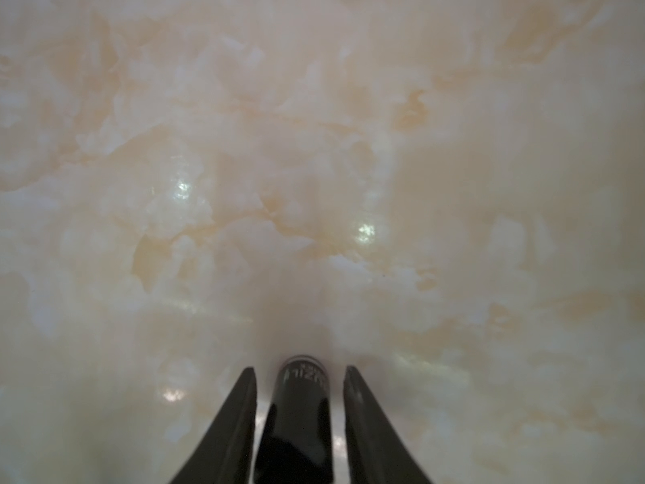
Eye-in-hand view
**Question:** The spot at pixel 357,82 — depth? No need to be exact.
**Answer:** ~0.10 meters

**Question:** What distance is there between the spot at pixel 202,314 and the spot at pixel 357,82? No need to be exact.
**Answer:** ~0.10 meters

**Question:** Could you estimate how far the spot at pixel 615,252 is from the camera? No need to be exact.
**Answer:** ~0.10 meters

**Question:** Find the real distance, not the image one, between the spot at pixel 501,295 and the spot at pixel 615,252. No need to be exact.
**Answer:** ~0.04 meters

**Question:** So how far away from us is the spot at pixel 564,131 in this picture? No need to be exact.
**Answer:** ~0.10 meters

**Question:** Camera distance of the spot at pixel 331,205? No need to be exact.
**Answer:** ~0.10 meters

